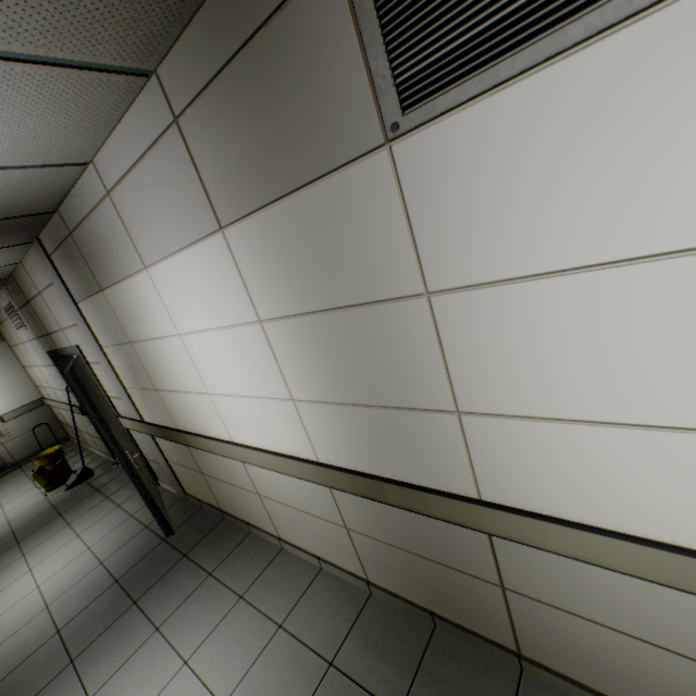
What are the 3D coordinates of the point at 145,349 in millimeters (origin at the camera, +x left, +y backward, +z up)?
(1786, -3064, -14)

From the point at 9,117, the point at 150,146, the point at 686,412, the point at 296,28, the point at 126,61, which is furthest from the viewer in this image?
the point at 150,146

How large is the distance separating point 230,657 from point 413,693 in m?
1.30

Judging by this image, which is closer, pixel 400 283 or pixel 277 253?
pixel 400 283

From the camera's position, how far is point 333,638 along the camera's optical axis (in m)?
2.30

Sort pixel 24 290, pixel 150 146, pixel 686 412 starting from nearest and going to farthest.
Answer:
1. pixel 686 412
2. pixel 150 146
3. pixel 24 290

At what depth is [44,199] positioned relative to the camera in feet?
8.18

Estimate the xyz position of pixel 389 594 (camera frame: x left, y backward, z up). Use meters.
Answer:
(-0.28, -2.36, -1.67)

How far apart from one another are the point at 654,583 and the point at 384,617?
1.69 meters

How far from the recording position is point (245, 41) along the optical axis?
123 cm

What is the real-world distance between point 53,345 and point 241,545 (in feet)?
13.7

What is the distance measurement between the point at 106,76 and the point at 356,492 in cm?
228

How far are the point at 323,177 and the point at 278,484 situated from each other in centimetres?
222

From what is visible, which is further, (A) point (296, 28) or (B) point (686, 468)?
(A) point (296, 28)

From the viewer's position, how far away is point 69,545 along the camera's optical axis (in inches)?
169

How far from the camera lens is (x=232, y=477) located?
3.19m

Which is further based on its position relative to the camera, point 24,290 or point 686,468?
point 24,290

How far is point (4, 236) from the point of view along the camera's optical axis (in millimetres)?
3000

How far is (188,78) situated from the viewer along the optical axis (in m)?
1.45

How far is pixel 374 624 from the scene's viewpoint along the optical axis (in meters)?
2.30

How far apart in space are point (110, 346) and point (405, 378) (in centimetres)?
342

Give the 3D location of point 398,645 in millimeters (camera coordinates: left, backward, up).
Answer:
(-312, -2148, -1836)

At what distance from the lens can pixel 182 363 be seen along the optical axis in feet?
8.98
